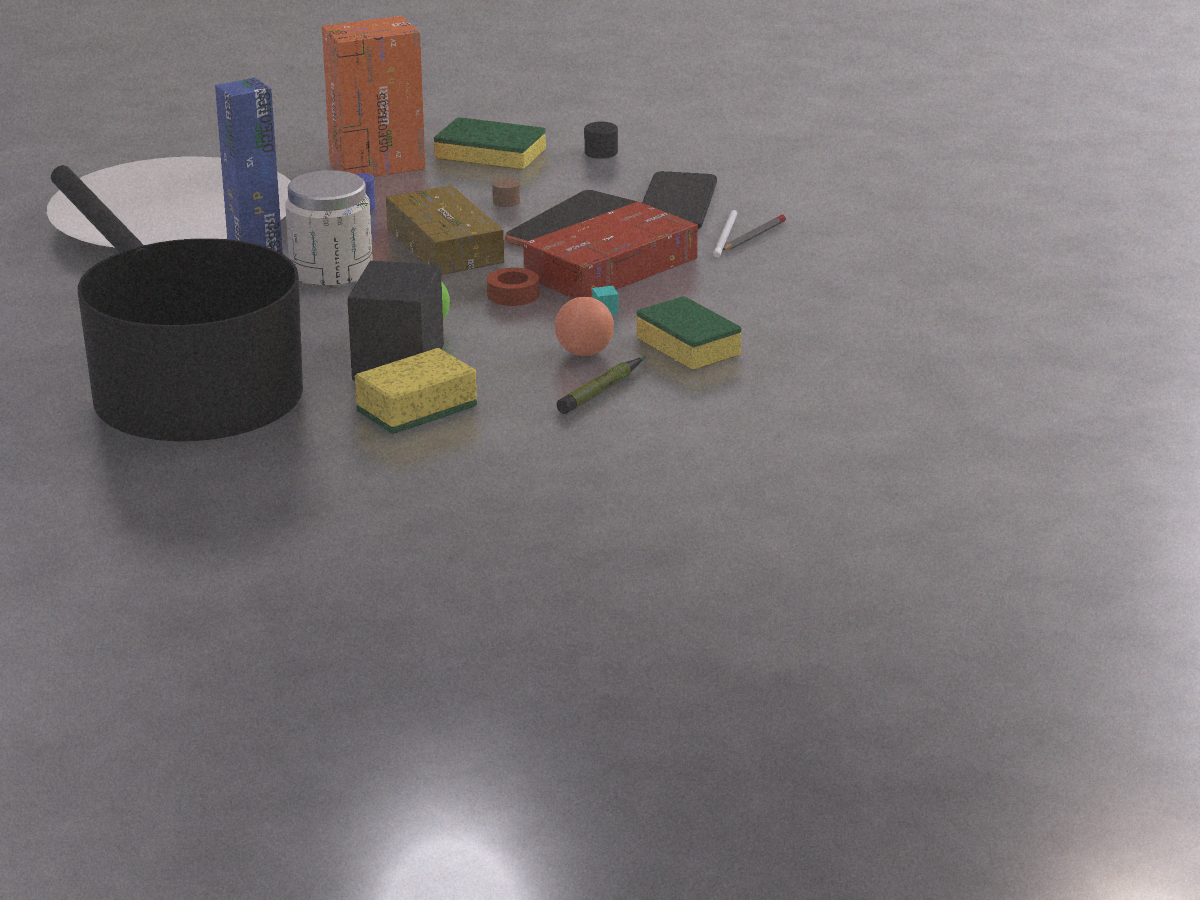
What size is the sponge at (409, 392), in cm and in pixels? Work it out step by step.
True size ≈ 11.3 cm
Opposite edges: (357, 409), (475, 371)
Apparent size = √((475 − 357)² + (409 − 371)²) = 124 px
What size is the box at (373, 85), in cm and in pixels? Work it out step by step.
True size ≈ 17.2 cm
Opposite edges: (370, 20), (379, 175)
Apparent size = √((379 − 370)² + (175 − 20)²) = 155 px
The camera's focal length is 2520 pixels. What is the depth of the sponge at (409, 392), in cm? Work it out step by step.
Distance = focal length × true size / apparent size = 2520 × 11.3 / 124 = 229.6 cm
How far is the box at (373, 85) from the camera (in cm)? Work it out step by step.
Distance = focal length × true size / apparent size = 2520 × 17.2 / 155 = 279.6 cm
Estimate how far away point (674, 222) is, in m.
2.62
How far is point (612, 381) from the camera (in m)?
2.35
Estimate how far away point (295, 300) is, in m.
2.30
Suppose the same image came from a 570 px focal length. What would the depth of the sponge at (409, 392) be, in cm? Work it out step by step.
Distance = focal length × true size / apparent size = 570 × 11.3 / 124 = 51.9 cm
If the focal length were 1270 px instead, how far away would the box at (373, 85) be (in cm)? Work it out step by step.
Distance = focal length × true size / apparent size = 1270 × 17.2 / 155 = 140.9 cm
